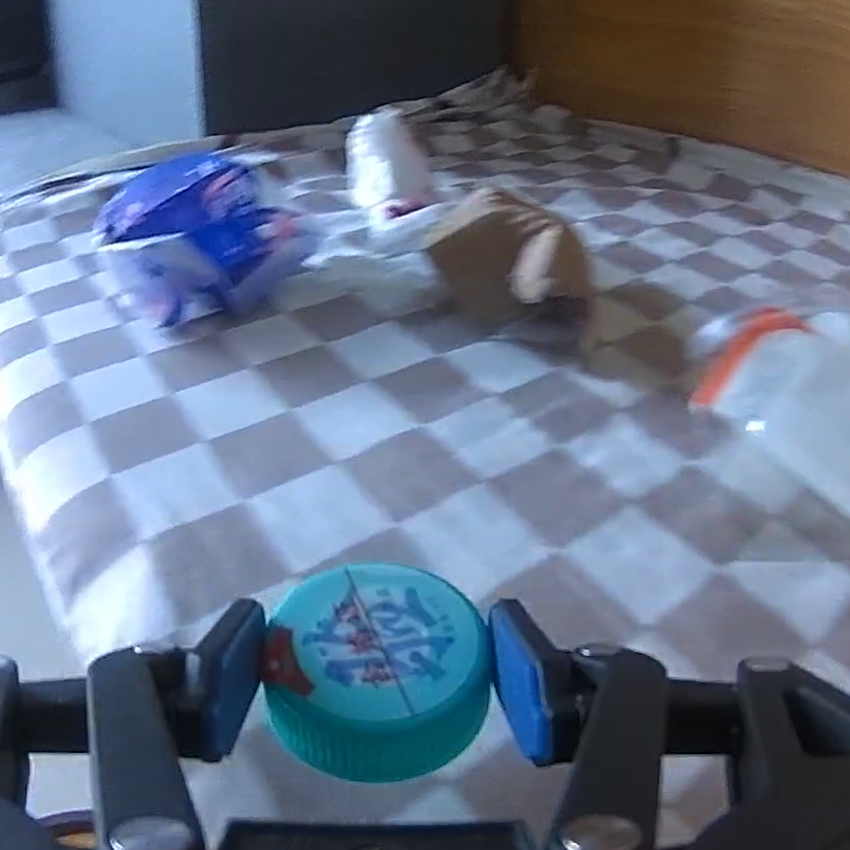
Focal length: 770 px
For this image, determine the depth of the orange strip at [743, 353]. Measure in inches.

10.6

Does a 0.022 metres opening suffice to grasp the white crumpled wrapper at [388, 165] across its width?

no

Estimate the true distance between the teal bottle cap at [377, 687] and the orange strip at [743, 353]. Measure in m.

0.211

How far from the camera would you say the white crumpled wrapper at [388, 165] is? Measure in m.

0.422

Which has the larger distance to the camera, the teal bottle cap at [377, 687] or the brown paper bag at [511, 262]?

brown paper bag

